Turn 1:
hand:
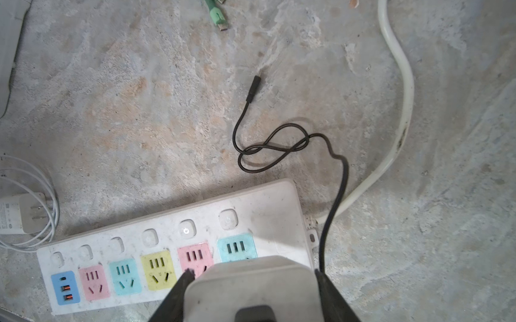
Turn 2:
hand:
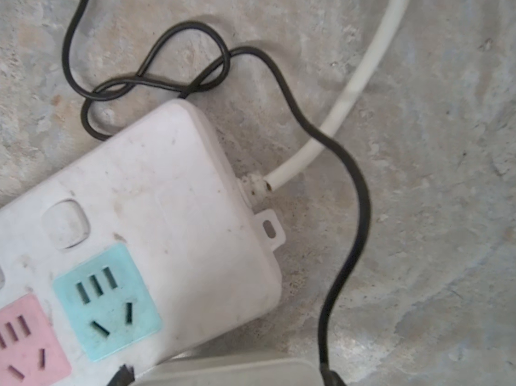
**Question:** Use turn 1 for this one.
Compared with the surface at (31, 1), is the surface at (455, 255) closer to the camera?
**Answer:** Yes

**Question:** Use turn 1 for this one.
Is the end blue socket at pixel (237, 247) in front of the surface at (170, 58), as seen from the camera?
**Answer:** Yes

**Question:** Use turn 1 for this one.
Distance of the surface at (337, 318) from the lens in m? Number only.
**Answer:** 0.063

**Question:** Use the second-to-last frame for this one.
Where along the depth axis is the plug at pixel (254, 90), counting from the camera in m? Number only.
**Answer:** 0.195

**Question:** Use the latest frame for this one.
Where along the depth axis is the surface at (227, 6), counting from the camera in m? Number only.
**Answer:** 0.134

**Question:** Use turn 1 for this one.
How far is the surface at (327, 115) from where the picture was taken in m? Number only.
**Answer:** 0.184

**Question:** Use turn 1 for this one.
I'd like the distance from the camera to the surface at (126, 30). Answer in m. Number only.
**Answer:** 0.226

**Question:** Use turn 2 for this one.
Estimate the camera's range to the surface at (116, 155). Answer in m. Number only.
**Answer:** 0.108

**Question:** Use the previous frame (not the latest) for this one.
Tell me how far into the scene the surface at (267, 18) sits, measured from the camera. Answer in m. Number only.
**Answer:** 0.194

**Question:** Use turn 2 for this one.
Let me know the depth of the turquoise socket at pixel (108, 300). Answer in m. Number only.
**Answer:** 0.110

